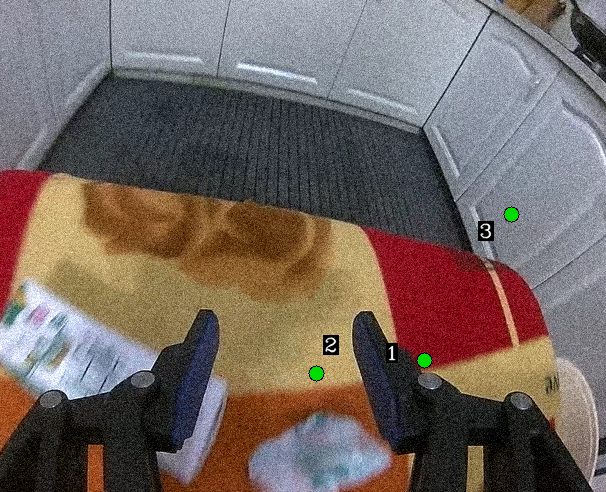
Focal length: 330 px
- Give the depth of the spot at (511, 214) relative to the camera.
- 837 millimeters.
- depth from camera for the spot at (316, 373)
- 179 millimeters.
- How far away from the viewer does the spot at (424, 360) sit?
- 204 millimeters.
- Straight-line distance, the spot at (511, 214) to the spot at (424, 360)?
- 856 millimeters.
